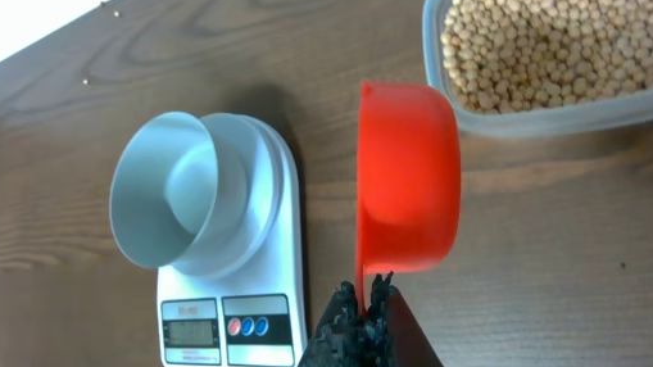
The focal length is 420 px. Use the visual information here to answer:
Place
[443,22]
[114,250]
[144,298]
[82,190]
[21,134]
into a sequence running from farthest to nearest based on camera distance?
[21,134], [82,190], [114,250], [144,298], [443,22]

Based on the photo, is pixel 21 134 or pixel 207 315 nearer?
pixel 207 315

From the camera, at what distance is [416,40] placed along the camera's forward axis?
32.9 centimetres

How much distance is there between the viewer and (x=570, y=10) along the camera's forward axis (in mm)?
226

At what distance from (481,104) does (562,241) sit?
0.338 ft

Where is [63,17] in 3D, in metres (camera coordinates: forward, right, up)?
(0.614, -0.377, 0.239)

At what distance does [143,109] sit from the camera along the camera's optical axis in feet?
1.616

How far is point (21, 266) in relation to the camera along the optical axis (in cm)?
56.0

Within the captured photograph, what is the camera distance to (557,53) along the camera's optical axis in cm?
22.8

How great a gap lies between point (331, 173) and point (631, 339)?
229 mm

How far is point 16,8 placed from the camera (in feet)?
1.947

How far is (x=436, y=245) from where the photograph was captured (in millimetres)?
99

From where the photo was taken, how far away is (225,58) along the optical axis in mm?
438

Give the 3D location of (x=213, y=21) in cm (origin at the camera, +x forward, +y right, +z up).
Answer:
(45.8, -12.3, 17.7)

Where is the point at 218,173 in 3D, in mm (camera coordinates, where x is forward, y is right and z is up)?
(296, -74, 7)

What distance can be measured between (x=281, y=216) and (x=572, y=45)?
23.1cm

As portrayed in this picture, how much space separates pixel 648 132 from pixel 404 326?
9.85 inches

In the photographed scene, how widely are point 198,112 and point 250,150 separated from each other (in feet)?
0.434

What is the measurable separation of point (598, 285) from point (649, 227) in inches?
1.75

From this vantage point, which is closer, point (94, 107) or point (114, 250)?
point (114, 250)

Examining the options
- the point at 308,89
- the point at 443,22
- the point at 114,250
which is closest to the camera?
the point at 443,22

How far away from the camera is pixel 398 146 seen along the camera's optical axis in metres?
0.098

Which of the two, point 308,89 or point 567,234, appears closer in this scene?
point 567,234
